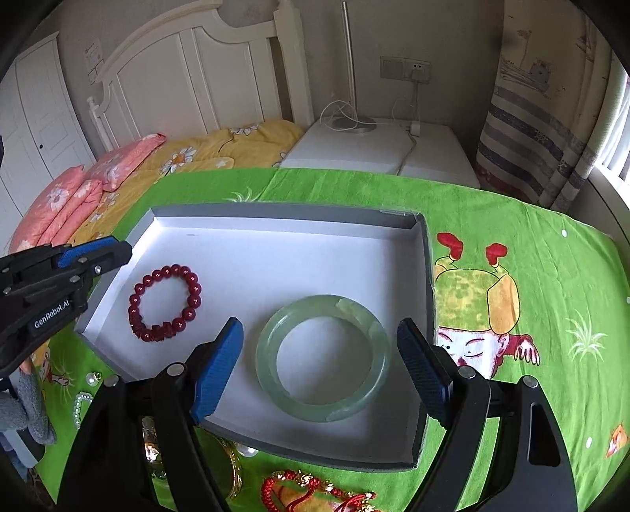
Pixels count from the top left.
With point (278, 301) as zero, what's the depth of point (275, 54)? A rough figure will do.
The front-to-back separation from point (278, 301) back to point (275, 54) is 46cm.
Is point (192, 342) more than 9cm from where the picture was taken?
yes
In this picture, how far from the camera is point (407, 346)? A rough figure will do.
The range from the camera to point (407, 346) is 9cm.
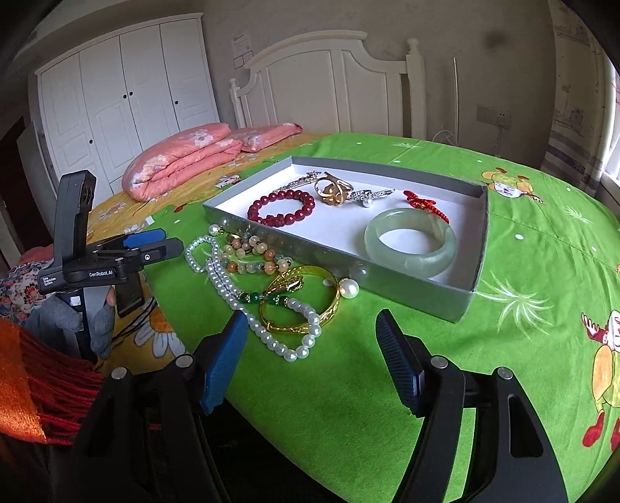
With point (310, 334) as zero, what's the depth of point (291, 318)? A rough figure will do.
The front-to-back separation from point (310, 334) back to point (291, 318) is 3cm.
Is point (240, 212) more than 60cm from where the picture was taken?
no
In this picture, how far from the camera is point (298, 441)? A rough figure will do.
The range from the camera to point (298, 441) is 10cm.
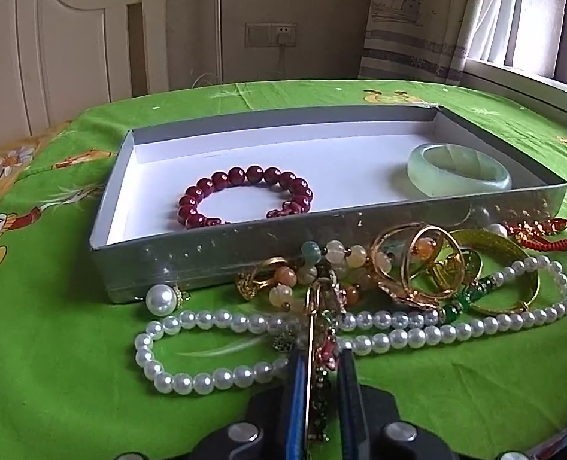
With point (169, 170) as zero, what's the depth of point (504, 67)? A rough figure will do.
The front-to-back separation from point (169, 170) back to point (504, 67) is 43cm.
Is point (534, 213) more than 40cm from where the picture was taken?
no
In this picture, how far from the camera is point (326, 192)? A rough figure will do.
The range from the camera to point (326, 192) is 24cm.
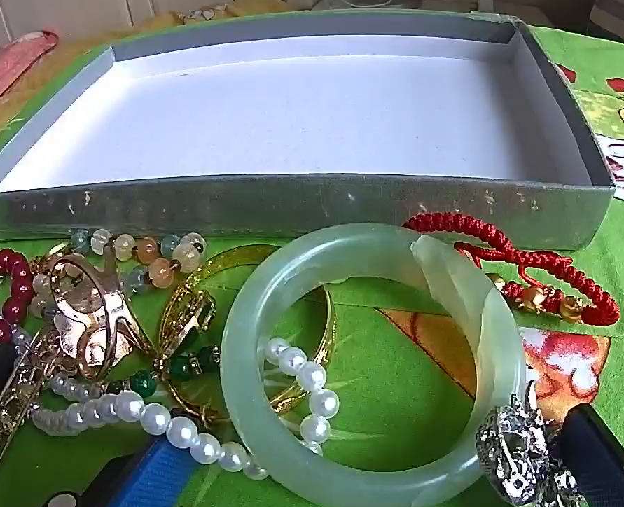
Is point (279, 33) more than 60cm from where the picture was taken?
no
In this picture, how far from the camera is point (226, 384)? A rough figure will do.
The range from the camera to point (226, 384) is 10cm.
